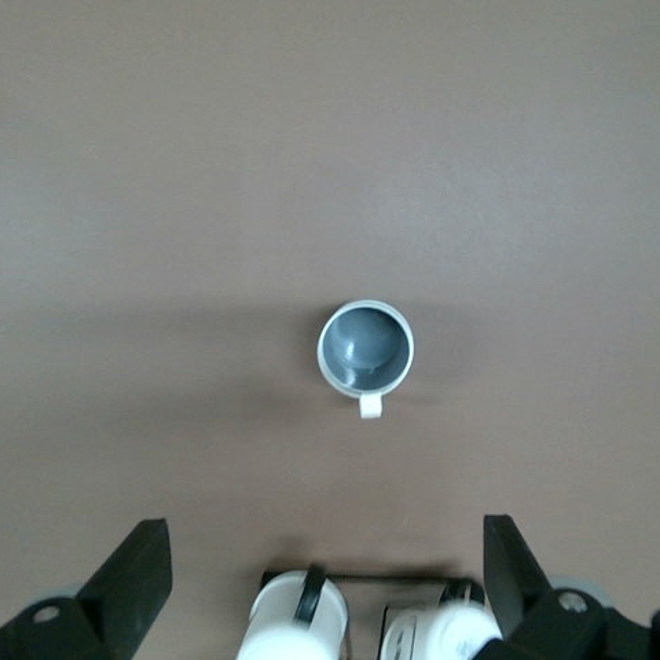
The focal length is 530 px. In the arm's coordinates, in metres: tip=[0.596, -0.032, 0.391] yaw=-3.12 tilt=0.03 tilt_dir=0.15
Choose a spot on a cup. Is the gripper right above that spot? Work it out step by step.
Cup: at (366, 343)
Going straight down, the gripper lands at: (359, 345)
Error right in the picture ≈ 0.007 m
Error up in the picture ≈ 0.003 m
Picture right, in the arm's axes = (cos(yaw), sin(yaw)) = (cos(-3.12), sin(-3.12)) = (-1.000, -0.022)
Picture up, in the arm's axes = (-sin(yaw), cos(yaw)) = (0.022, -1.000)
Move = error right × picture right + error up × picture up = 0.007 × (-1.000, -0.022) + 0.003 × (0.022, -1.000) = (-0.007, -0.003) m
Target = tip + move = (0.596, -0.032) + (-0.007, -0.003) = (0.589, -0.035) m
Distance to move = √((-0.007)² + (-0.003)²) = 0.008 m
Lined up (within 0.02 m)? 0.008 < 0.02, so yes
